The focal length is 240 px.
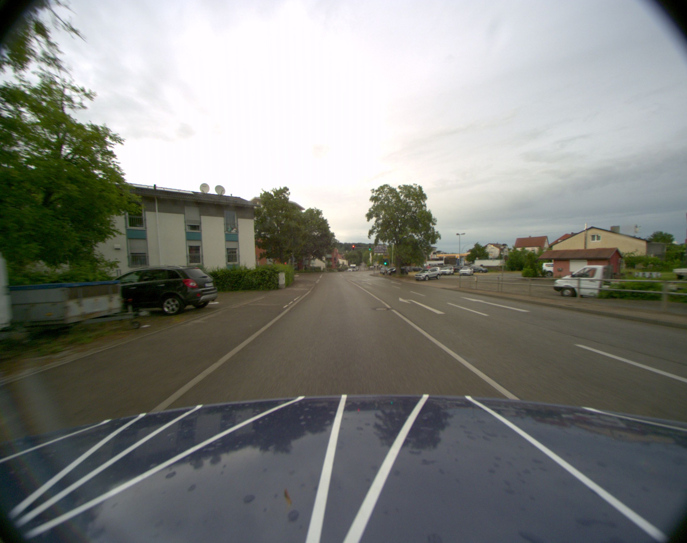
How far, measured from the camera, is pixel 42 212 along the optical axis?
32.5ft

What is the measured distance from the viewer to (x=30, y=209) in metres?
9.70

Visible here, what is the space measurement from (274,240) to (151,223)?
1430 cm

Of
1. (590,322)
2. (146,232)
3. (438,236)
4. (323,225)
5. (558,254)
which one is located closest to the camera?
(590,322)

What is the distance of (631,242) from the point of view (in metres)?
41.1

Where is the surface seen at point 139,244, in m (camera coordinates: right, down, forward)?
(-15.71, -2.29, 18.43)

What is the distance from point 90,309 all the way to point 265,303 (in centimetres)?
654

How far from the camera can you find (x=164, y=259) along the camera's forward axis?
1931cm

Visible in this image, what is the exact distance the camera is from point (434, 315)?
857 centimetres

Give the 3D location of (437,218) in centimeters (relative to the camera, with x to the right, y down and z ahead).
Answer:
(1433, -857, 3714)

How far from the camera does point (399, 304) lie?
37.4ft

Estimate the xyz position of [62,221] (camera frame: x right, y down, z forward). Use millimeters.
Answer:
(-11600, -2173, 9917)

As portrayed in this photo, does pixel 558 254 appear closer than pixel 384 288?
No

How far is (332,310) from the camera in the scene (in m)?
9.85

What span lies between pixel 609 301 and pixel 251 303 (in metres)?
18.3

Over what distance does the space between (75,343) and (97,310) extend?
3.96ft

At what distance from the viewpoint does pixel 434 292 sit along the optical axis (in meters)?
16.9

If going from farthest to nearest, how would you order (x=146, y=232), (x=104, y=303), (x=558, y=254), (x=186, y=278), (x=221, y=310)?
(x=558, y=254) → (x=146, y=232) → (x=221, y=310) → (x=186, y=278) → (x=104, y=303)

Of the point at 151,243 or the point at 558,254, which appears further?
the point at 558,254

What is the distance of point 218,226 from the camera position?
847 inches

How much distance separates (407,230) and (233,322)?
3369cm

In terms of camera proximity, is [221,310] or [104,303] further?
[221,310]

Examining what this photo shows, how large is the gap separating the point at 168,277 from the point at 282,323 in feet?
14.2
